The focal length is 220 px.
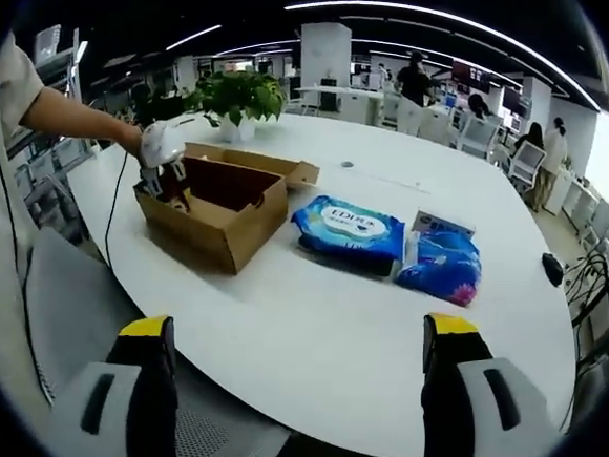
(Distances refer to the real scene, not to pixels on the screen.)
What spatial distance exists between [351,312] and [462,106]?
3.182 metres

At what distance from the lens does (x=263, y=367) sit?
0.214 meters

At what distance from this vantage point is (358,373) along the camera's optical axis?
208mm

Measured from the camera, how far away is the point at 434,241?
0.969ft

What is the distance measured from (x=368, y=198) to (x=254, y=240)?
28.0 cm

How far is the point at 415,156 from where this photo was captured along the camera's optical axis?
0.719 meters

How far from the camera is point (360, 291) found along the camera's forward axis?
29.8cm

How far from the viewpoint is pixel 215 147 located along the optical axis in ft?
1.807

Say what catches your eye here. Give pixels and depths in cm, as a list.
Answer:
- white bench (308, 320): 26.3 cm

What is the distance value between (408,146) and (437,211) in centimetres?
48.1

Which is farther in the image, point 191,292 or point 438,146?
point 438,146

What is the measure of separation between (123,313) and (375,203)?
0.535 meters

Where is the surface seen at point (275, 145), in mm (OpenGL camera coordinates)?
(-102, 297, -750)

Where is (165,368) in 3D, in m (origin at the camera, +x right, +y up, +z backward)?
(-0.054, -0.056, -0.061)

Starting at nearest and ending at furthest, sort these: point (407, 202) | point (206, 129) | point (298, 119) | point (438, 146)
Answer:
1. point (407, 202)
2. point (438, 146)
3. point (206, 129)
4. point (298, 119)

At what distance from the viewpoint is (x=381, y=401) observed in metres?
0.178

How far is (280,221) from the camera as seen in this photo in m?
0.395

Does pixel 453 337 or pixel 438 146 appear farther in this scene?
pixel 438 146
